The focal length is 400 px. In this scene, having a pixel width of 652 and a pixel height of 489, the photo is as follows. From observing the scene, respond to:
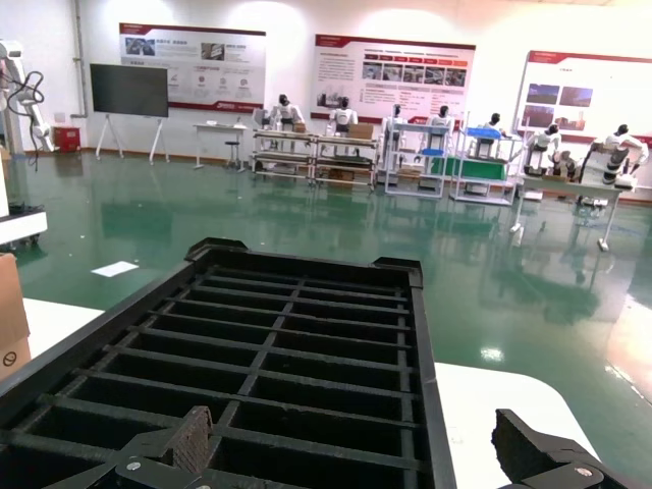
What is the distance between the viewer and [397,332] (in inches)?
17.72

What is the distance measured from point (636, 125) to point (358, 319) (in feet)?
24.169

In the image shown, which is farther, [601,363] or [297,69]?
[297,69]

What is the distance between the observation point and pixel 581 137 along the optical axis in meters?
6.064

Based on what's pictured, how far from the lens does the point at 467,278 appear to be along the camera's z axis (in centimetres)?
316.8

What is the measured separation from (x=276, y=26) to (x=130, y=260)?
4.900m

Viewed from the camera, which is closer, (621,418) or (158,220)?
(621,418)

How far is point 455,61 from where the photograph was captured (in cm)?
600.9

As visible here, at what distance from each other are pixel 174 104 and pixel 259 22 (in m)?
1.900

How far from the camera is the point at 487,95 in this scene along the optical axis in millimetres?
6085

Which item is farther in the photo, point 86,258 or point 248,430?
point 86,258

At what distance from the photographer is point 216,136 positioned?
6607mm

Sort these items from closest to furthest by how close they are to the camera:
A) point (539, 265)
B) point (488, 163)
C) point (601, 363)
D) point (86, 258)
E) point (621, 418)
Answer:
point (621, 418) → point (601, 363) → point (86, 258) → point (539, 265) → point (488, 163)

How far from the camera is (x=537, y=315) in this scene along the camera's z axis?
265.5 cm

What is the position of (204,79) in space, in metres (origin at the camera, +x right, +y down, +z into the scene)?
(-2.026, -2.729, 6.480)

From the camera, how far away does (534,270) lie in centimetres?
349.3

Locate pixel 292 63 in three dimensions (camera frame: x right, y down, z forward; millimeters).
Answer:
(-560, -2900, 6283)

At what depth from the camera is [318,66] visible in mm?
6247

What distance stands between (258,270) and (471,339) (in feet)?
6.540

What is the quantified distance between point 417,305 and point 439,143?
598.7 cm

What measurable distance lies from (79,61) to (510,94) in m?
6.963

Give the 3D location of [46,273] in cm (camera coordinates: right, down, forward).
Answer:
(-179.6, 16.9, 251.4)

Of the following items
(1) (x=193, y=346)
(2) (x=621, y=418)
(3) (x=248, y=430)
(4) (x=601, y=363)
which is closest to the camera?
(3) (x=248, y=430)
